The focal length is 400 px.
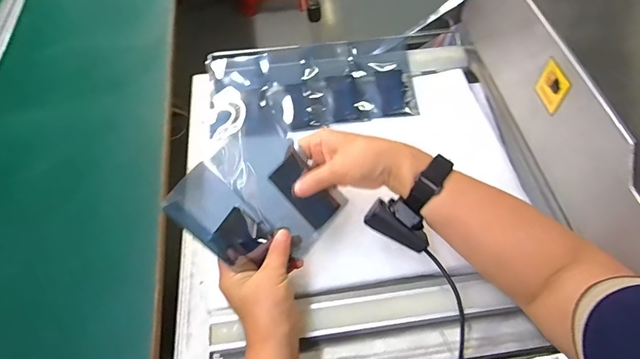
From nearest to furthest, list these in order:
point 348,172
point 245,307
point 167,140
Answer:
point 245,307 → point 348,172 → point 167,140

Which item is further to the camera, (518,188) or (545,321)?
(518,188)

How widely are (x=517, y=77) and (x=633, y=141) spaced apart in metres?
0.184

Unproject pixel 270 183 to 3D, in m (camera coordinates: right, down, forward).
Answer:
(-0.053, 0.004, 0.432)

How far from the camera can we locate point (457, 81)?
24.04 inches

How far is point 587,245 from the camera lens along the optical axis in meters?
0.374

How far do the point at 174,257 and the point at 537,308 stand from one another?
1.347 feet

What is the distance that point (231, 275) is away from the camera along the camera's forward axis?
0.390 metres

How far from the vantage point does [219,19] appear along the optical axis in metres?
1.837

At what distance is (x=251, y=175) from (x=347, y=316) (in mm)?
185

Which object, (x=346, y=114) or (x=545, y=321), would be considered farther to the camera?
(x=346, y=114)

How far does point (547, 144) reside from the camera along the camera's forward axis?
1.553ft

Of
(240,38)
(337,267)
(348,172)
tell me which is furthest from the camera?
(240,38)

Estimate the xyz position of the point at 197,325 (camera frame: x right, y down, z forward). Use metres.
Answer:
(-0.141, 0.167, 0.459)

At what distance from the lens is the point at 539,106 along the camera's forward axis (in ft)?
1.561

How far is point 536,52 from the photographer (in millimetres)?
472

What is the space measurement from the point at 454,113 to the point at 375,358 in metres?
0.355

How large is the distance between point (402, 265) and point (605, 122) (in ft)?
0.821

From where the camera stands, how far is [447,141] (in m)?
0.566

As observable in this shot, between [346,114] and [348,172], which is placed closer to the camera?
[348,172]

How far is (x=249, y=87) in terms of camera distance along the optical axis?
0.622 metres

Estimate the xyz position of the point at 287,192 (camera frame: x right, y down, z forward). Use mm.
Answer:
(-36, 14, 440)

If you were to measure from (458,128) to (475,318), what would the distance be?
26.2 cm
